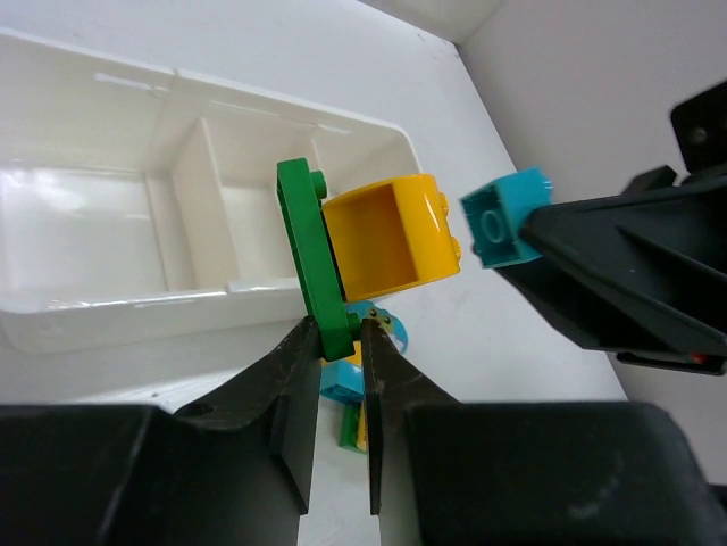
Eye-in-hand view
**From where the camera is, is the spot at <619, 221> the more distant one compared to the spot at <695, 138>?
a) No
b) Yes**
a

**which is deeper the spot at <523, 345> or the spot at <573, 338>
a) the spot at <523, 345>
b) the spot at <573, 338>**
a

**Looking at this photo, what's the depth of the spot at <402, 132>?
a) 164.7 cm
b) 38.5 cm
c) 101.5 cm
d) 62.5 cm**
b

**How far from the camera would you say the spot at <640, 233> is?
a) 8.6 cm
b) 16.2 cm**
b

**What distance separates the spot at <557, 495> from the camera?
a) 9.5 cm
b) 3.0 cm
c) 1.7 cm
d) 5.3 cm**
b

**Measure how far the spot at <573, 338> and the spot at <557, 495> are from each other.
a) 10.0 cm
b) 20.5 cm**
b

